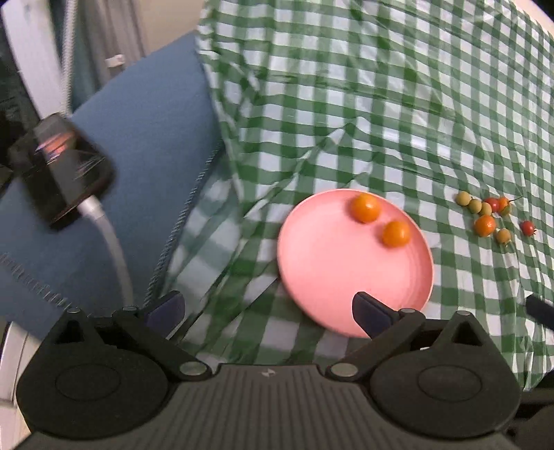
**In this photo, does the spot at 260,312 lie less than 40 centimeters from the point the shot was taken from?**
Yep

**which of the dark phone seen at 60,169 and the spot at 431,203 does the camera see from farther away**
spot at 431,203

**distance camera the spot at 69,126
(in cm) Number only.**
18.6

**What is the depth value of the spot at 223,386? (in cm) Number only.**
5.2

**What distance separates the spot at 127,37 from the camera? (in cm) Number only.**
56.1

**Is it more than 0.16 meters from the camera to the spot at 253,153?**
Yep

